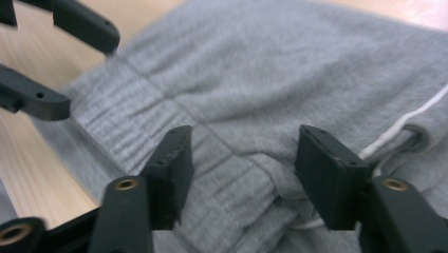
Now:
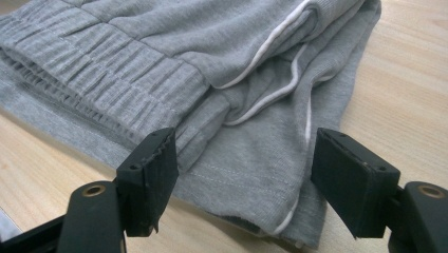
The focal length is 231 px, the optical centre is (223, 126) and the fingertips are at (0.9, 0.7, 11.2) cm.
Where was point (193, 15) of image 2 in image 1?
[266, 106]
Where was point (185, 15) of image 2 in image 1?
[257, 105]
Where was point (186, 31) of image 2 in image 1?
[257, 124]
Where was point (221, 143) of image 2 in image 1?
[282, 251]
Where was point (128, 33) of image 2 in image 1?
[193, 116]
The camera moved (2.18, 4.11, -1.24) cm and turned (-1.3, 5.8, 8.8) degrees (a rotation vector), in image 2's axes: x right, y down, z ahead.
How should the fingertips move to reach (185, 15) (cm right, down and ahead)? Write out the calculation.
Match in image 1: (257, 105)
Lens distortion: small
With the camera's turn undone = (257, 105) rotated by (1.3, -5.8, -8.8) degrees = (230, 97)
Disparity in y = 97 - 15 = 82 px
Pixels from centre = 97 - 126 = -29 px
Depth = (focal length * move down - pixels from centre * move ahead) / disparity = (231 * 4.11 - (-29) * (-1.24)) / 82 = (949.41 - 35.96) / 82 = 913.45 / 82 = 11.1 cm
Right of the camera = (x - centre x) * depth / focal length = (185 - 223) * 11.1 / 231 = -1.8 cm
Down from the camera = (y - centre y) * depth / focal length = (15 - 126) * 11.1 / 231 = -5.3 cm
Offset = (right, down, depth) - fingertips = (-1.8, -5.3, 11.1) - (0.9, 0.7, 11.2) = (-2.7, -6.0, -0.1) cm
Is that point where the fingertips would close? no
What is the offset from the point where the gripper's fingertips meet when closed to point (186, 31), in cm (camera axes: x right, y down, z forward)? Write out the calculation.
Match in image 1: (257, 124)
Lens distortion: small
With the camera's turn undone = (257, 124) rotated by (1.3, -5.8, -8.8) degrees = (232, 115)
Disparity in y = 115 - 31 = 84 px
Pixels from centre = 115 - 126 = -11 px
Depth = (focal length * move down - pixels from centre * move ahead) / disparity = (231 * 4.11 - (-11) * (-1.24)) / 84 = (949.41 - 13.64) / 84 = 935.77 / 84 = 11.1 cm
Right of the camera = (x - centre x) * depth / focal length = (186 - 223) * 11.1 / 231 = -1.8 cm
Down from the camera = (y - centre y) * depth / focal length = (31 - 126) * 11.1 / 231 = -4.6 cm
Offset = (right, down, depth) - fingertips = (-1.8, -4.6, 11.1) - (0.9, 0.7, 11.2) = (-2.7, -5.3, -0.1) cm
Is that point where the fingertips would close? no
